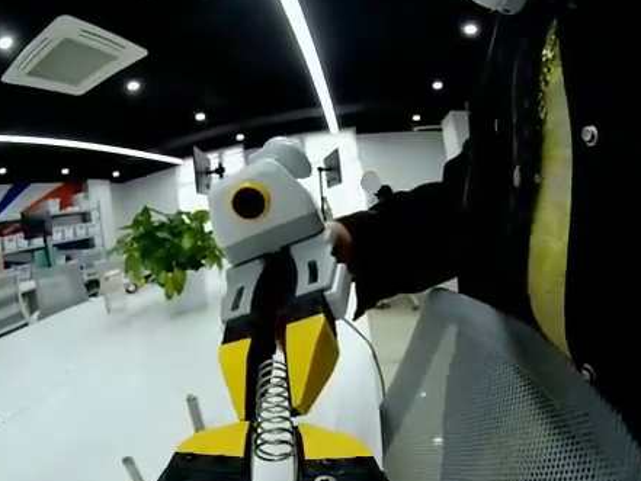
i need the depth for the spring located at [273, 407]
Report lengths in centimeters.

roughly 11.7 cm

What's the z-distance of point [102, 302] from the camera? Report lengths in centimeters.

roughly 104.9 cm

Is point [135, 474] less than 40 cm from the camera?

yes

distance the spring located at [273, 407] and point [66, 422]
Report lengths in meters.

roughly 0.428 m

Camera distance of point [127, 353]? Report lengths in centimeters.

roughly 54.3 cm

